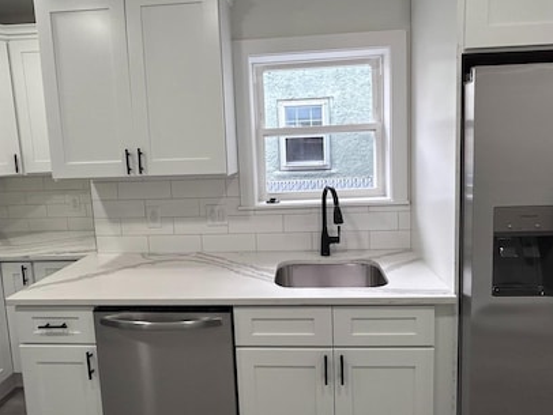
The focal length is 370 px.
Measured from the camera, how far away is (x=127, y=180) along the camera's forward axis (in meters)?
2.28

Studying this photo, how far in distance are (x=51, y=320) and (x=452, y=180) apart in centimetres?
184

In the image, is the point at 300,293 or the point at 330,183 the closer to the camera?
the point at 300,293

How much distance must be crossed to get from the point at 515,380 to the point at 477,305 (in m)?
0.33

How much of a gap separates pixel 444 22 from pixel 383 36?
519 mm

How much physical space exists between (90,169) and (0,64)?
1254 millimetres

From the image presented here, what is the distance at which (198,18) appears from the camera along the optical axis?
1.77 m

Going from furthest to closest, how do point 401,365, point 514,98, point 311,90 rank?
point 311,90 → point 401,365 → point 514,98

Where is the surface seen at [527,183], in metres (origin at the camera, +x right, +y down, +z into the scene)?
(0.91, -0.09, 1.34)

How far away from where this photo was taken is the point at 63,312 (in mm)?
1711

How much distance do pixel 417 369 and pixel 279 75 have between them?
5.57 ft

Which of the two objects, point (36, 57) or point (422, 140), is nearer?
point (422, 140)

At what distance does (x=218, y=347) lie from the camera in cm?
166

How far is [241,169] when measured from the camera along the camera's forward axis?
7.26ft

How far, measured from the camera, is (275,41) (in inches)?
80.4

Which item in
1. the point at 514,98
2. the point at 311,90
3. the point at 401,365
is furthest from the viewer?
the point at 311,90

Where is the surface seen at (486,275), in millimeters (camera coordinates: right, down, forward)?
(791, 250, 1410)

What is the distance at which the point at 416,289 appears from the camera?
5.33ft

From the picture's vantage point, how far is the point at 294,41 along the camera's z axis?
2.03 metres

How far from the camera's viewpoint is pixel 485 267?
140cm

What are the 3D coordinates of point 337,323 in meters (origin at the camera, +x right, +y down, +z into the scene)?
(0.26, 0.48, 1.61)

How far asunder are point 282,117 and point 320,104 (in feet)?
0.80

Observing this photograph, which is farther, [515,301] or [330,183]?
[330,183]
